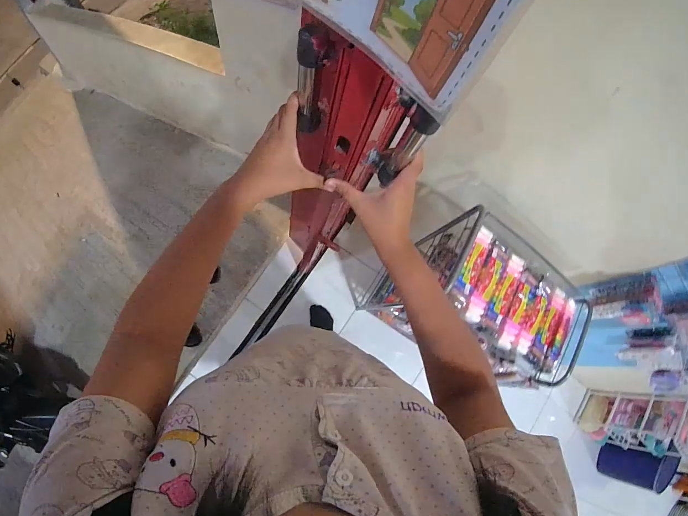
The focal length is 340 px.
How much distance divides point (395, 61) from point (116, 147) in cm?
185.4

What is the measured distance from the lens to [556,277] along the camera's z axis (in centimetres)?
76.3

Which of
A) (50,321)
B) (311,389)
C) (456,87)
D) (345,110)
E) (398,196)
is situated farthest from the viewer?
(50,321)

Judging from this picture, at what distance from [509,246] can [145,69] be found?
153.3cm

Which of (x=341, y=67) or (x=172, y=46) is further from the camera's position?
(x=172, y=46)

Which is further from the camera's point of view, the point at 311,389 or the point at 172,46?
the point at 172,46

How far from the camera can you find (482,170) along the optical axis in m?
0.76

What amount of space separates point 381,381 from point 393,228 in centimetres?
20.3

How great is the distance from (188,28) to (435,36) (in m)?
2.84

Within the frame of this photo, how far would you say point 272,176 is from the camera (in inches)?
15.93

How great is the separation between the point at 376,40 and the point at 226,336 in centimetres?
128.0

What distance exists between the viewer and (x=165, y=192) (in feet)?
4.89

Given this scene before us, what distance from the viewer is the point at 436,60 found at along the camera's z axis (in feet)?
0.62

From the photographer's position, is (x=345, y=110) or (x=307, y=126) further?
(x=307, y=126)

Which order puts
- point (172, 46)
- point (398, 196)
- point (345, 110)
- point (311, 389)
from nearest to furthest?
point (311, 389) → point (345, 110) → point (398, 196) → point (172, 46)

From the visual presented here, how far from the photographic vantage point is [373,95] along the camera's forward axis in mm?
290

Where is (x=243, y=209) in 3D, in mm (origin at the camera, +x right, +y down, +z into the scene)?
(-120, -58, 394)

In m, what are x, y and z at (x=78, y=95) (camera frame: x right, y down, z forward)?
(-1.741, -1.105, 1.561)

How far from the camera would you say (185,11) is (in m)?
2.11

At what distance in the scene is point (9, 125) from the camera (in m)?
1.54

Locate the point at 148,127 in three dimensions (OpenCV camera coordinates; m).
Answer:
(-1.033, -0.709, 1.516)

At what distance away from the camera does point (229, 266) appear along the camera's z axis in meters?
1.46

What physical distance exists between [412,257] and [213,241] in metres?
0.25
